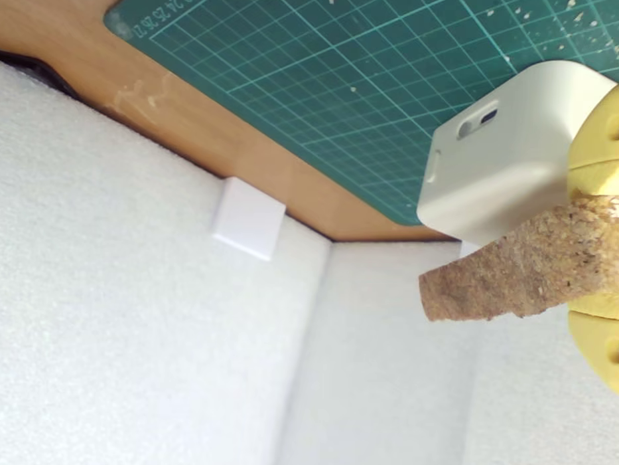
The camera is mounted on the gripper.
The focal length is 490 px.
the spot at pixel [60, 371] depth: 38.8 centimetres
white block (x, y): [503, 167]
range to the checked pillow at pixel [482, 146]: no checked pillow visible
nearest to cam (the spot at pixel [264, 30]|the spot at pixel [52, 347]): the spot at pixel [264, 30]
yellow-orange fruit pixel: not in this picture
